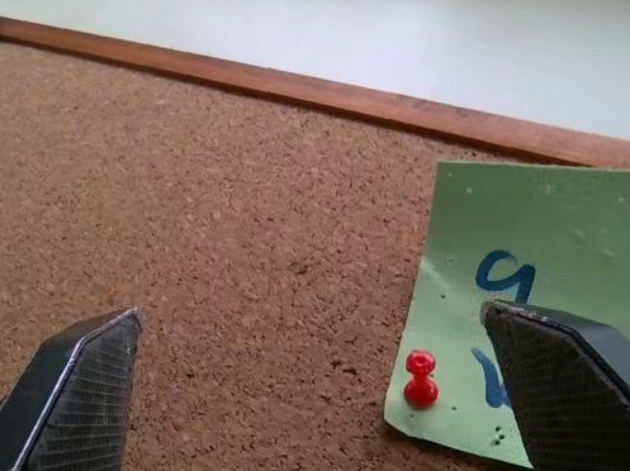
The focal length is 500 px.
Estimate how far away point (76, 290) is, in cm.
14.9
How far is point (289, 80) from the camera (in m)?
0.206
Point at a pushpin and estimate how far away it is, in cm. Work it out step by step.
Pixel: (422, 379)
Opposite edges: (420, 350), (420, 408)
Apparent span = 408 - 350 = 58 px
True span ≈ 1.3 cm
Depth = focal length × true span / apparent span = 500 × 1.3 / 58 = 11.2 cm
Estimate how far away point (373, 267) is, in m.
0.141
